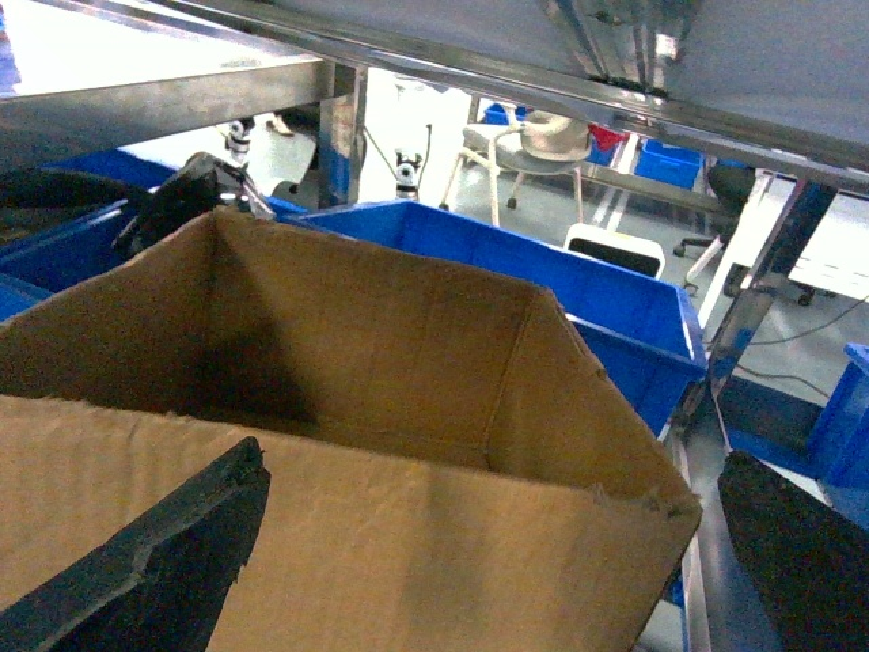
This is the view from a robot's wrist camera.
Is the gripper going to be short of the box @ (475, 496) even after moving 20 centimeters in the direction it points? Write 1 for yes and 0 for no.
0
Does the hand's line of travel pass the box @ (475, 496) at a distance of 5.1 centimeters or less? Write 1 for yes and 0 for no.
0
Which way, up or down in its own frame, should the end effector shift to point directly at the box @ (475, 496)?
down
